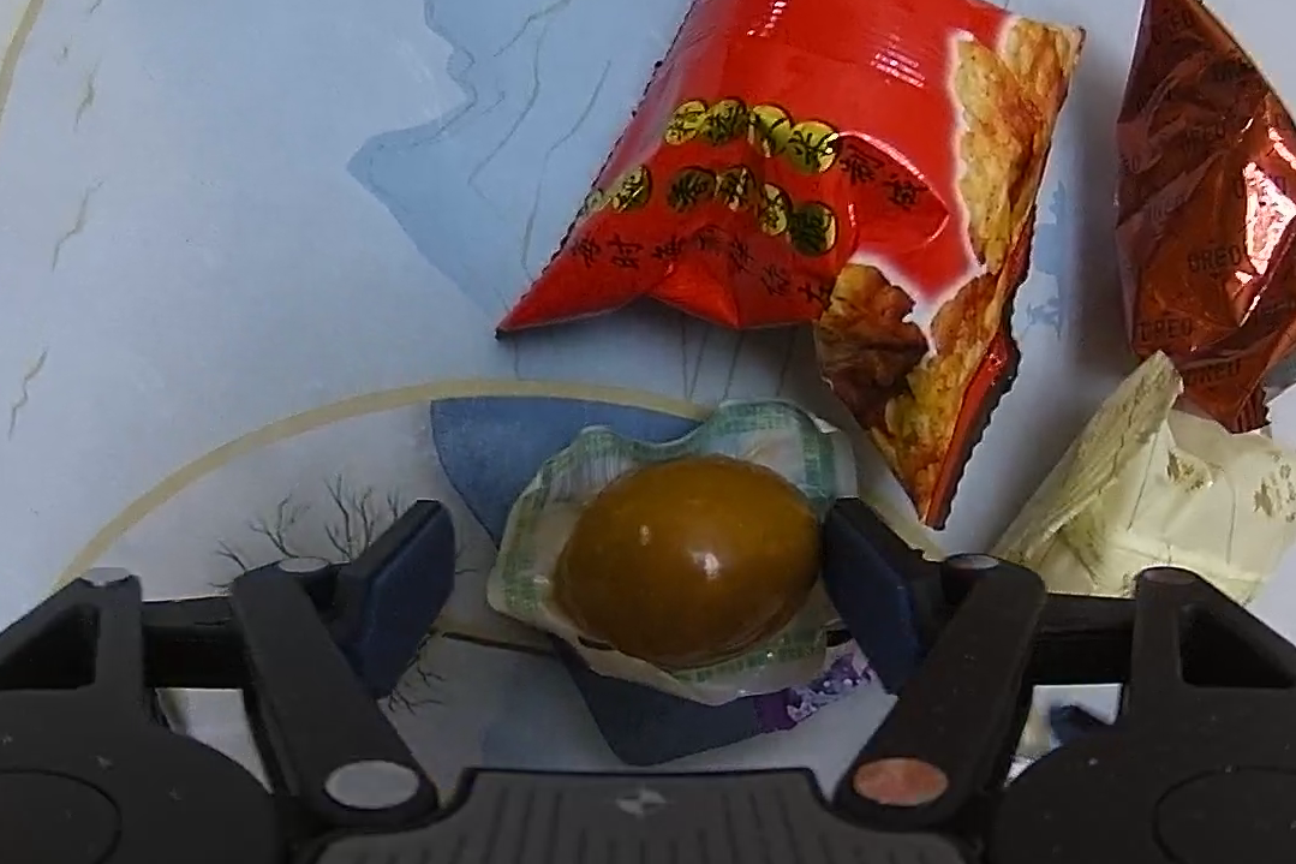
How much is the width of the brown marinated egg in centimeters? Digits only.

4

How far into the scene is the glossy red snack bag near [830, 152], counting from the camera in centimeters? Digits only.

13

How far does the camera sit from the brown marinated egg in centimeters? Digits only.

13

